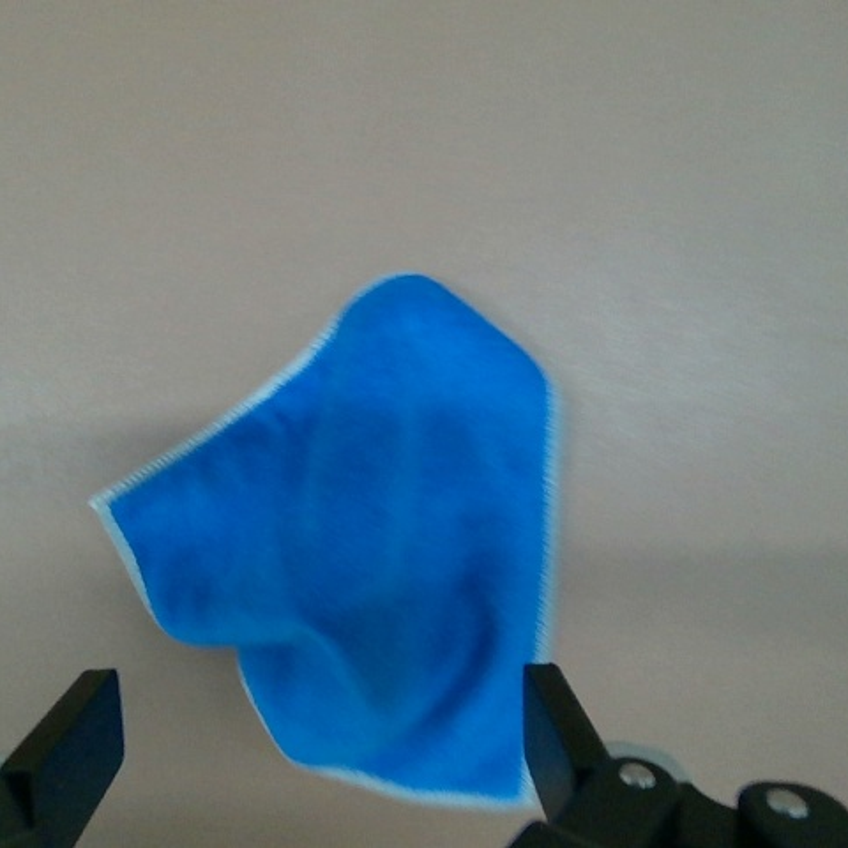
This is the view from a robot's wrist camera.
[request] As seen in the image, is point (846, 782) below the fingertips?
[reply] Yes.
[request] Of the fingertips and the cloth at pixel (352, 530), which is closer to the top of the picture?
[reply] The cloth at pixel (352, 530).
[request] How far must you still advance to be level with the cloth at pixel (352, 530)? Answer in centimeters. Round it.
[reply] Roughly 12 centimeters.
